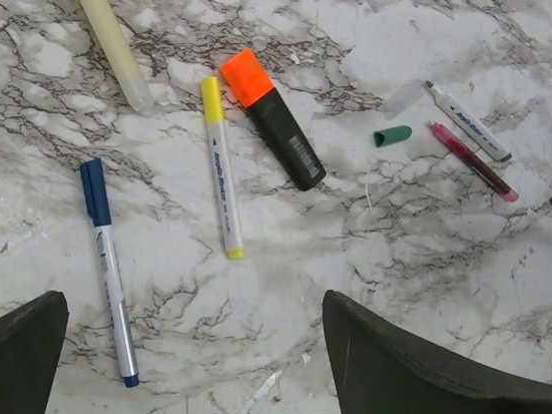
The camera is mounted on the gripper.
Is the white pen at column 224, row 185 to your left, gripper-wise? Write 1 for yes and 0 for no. 0
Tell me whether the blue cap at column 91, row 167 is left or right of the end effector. left
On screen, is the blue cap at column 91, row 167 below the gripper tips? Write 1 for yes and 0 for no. 0
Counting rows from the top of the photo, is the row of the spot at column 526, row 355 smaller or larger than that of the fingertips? larger
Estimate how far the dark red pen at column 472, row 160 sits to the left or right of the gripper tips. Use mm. 234mm to the right
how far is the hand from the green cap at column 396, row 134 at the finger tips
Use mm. 269mm
